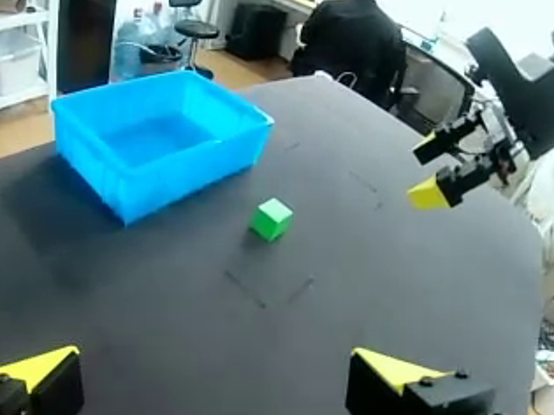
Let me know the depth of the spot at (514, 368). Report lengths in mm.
Its depth is about 374 millimetres.
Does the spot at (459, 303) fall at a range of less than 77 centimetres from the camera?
yes
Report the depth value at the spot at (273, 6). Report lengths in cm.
Roughly 279.5 centimetres.
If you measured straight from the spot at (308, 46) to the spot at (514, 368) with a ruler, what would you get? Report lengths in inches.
roughly 73.6 inches
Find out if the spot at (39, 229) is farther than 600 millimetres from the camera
no
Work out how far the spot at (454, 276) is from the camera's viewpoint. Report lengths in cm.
That's 46.8 centimetres.
